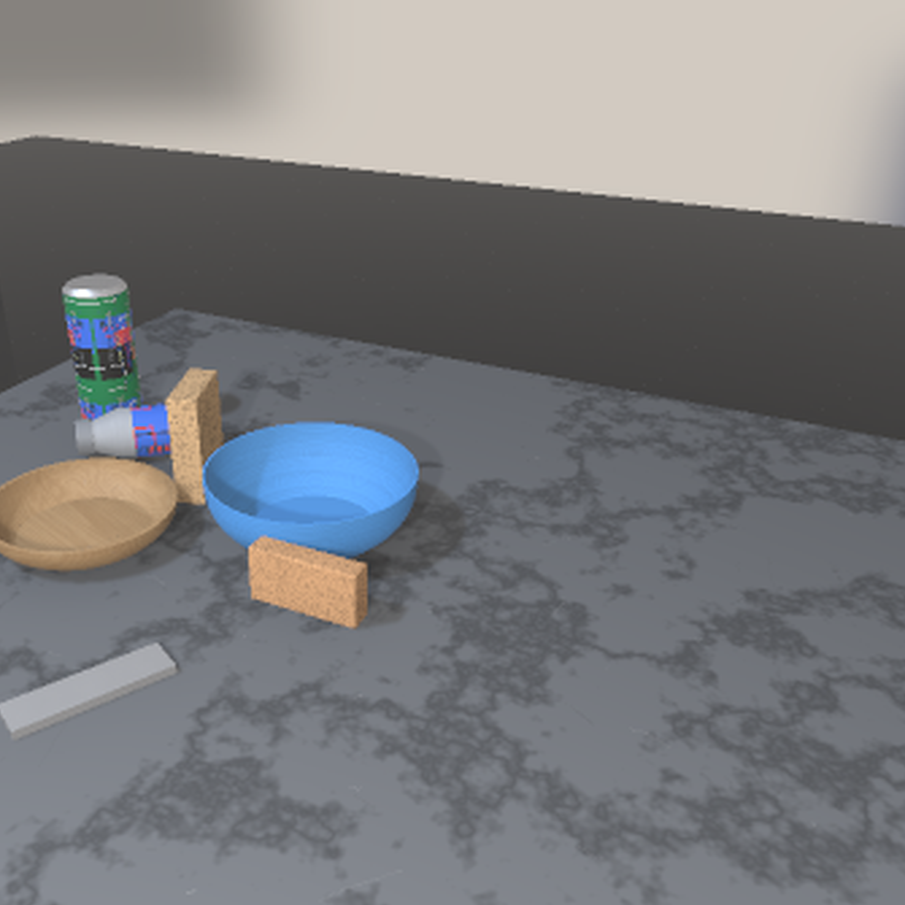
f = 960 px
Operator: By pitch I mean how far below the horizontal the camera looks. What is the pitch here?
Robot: 27°
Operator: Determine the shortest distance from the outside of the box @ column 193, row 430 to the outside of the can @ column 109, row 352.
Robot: 8.9 cm
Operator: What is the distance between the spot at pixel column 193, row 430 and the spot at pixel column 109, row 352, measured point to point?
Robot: 14.4 cm
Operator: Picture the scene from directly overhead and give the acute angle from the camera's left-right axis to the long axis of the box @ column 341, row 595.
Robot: 21°
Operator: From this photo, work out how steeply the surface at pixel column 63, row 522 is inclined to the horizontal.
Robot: 0°
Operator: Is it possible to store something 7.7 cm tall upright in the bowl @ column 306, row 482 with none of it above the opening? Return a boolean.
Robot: False
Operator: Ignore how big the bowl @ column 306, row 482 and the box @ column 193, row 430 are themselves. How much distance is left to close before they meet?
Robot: 1.6 cm
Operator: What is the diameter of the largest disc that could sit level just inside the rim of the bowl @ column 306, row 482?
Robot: 15.2 cm
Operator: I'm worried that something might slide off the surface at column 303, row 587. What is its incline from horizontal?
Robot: 90°
